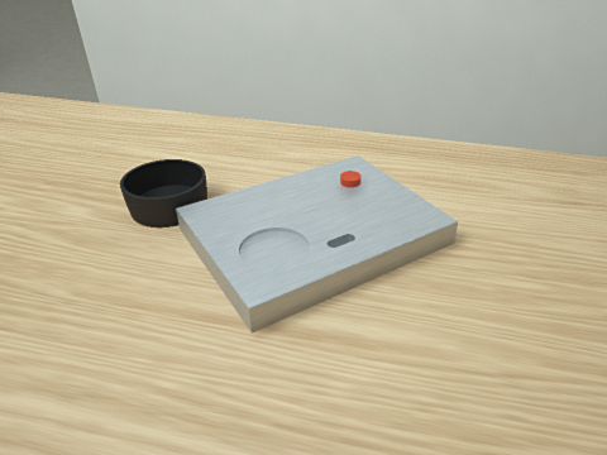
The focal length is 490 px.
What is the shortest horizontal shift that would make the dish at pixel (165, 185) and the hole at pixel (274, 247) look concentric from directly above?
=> Roughly 5 inches.
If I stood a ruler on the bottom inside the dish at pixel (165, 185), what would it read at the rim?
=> Roughly 1 inch.
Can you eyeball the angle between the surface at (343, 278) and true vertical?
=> Roughly 0°.
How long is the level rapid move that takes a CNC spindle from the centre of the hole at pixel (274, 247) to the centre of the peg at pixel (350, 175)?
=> Roughly 4 inches.
